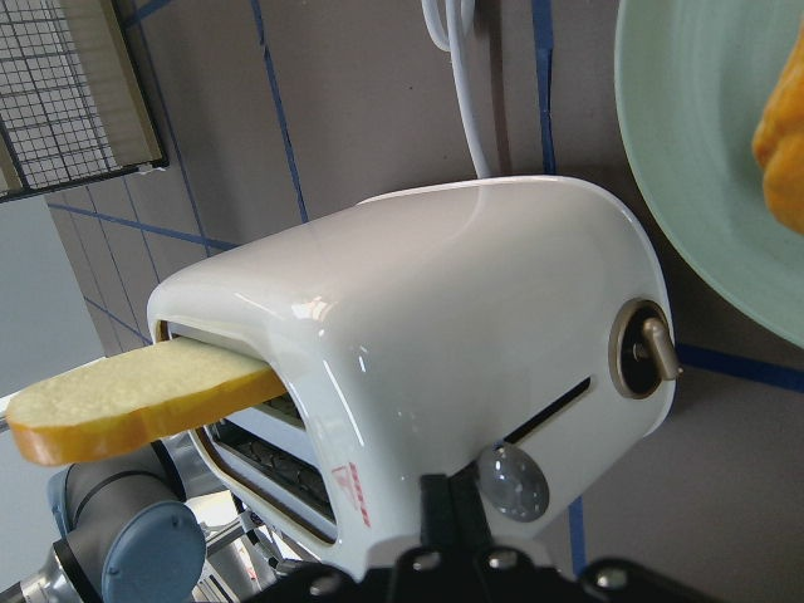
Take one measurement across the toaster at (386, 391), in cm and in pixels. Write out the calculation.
Real size ≈ 24.9 cm
Edges: (204, 458), (665, 289)
Apparent size = √((665 - 204)² + (458 - 289)²) = 491 px
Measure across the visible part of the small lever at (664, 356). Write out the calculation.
Real size ≈ 2.5 cm
Edges: (649, 318), (673, 378)
Apparent size = √((673 - 649)² + (378 - 318)²) = 65 px
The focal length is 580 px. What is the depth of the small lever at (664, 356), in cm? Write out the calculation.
Depth = focal length × real size / apparent size = 580 × 2.5 / 65 = 22.3 cm
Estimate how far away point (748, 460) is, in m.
0.257
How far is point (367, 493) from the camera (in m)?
0.175
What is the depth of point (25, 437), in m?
0.196
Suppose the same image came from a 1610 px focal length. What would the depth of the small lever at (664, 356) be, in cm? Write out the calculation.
Depth = focal length × real size / apparent size = 1610 × 2.5 / 65 = 61.9 cm
